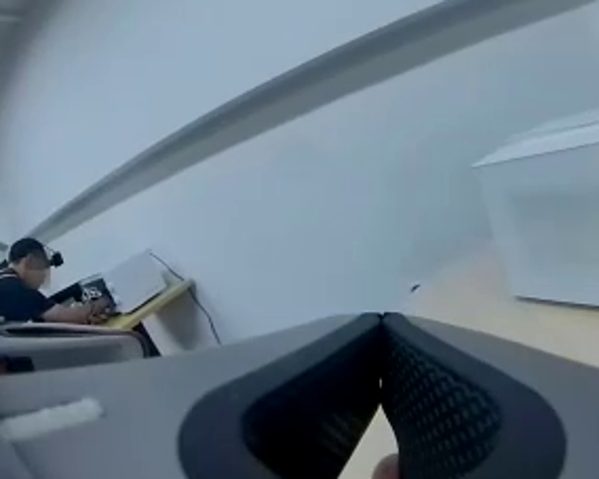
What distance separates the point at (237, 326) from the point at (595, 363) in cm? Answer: 187.8cm
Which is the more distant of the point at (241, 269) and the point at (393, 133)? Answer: the point at (241, 269)
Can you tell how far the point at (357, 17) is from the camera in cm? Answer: 95.3cm
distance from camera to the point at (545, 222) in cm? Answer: 35.8cm
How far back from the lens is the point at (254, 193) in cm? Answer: 160.3cm
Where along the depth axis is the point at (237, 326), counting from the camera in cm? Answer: 198.6cm
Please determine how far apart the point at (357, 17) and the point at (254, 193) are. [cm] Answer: 95.3cm
